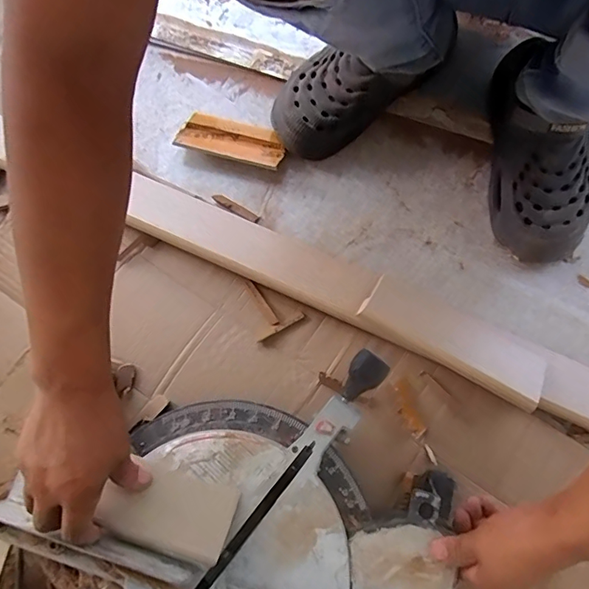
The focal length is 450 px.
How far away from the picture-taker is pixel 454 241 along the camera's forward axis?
1.929ft

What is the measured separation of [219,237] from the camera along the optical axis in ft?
1.878

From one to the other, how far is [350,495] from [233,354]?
21.0 cm

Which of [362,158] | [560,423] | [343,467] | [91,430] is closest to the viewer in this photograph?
[91,430]

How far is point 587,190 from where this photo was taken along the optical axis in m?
0.533

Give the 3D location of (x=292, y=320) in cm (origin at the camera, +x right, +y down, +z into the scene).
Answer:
(-0.2, 3.3, 56.9)

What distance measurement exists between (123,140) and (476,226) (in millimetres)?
445

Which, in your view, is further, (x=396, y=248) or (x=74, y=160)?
(x=396, y=248)

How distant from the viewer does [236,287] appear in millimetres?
585

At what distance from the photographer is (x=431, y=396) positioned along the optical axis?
53.3 centimetres

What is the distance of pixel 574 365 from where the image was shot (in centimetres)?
52.7

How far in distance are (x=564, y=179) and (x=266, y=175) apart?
1.224 ft

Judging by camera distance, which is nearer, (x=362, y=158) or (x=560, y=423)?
(x=560, y=423)

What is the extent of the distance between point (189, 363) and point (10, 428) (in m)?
0.218

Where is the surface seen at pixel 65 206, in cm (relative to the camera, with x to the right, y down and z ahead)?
(-15.9, -6.1, 32.1)

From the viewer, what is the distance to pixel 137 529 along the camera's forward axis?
430 mm

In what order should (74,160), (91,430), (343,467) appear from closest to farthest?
(74,160) → (91,430) → (343,467)

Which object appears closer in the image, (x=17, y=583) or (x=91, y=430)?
(x=91, y=430)

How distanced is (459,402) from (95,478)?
15.41 inches

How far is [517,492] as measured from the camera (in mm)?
503

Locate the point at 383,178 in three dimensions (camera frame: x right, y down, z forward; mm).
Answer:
(122, -158, 614)

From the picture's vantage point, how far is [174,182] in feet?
2.068

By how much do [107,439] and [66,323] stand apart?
106 millimetres
